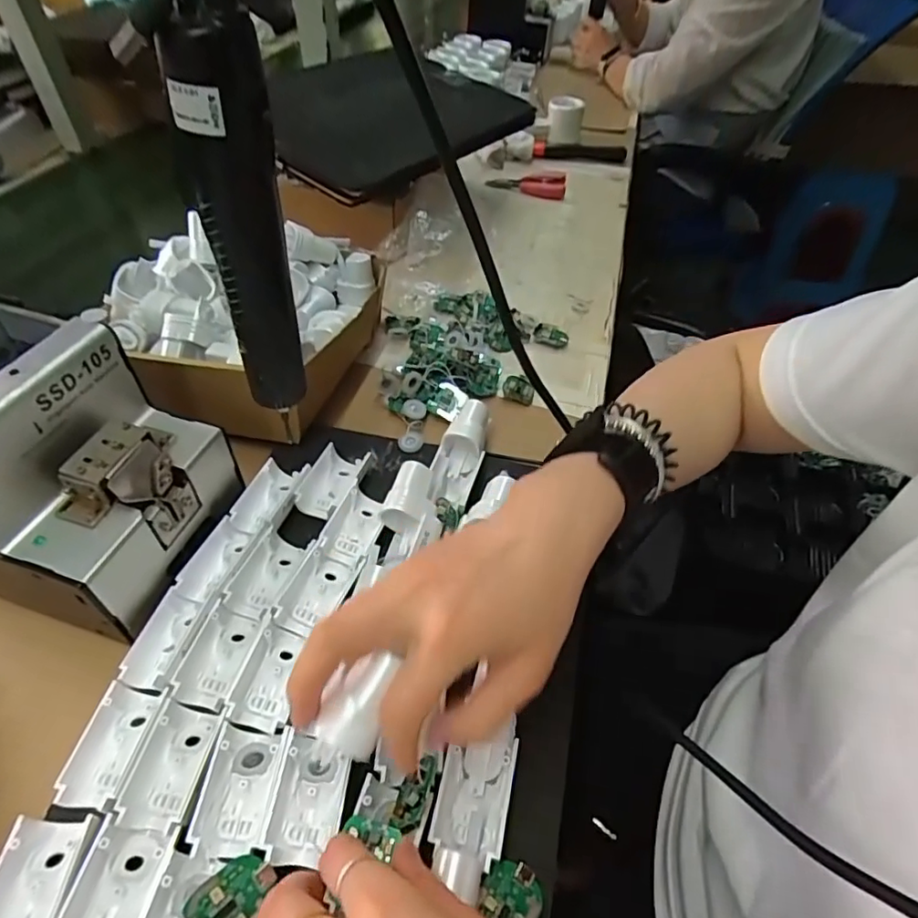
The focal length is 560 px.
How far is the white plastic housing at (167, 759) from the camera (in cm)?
28.6
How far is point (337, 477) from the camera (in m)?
0.402
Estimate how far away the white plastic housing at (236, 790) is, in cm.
28.0
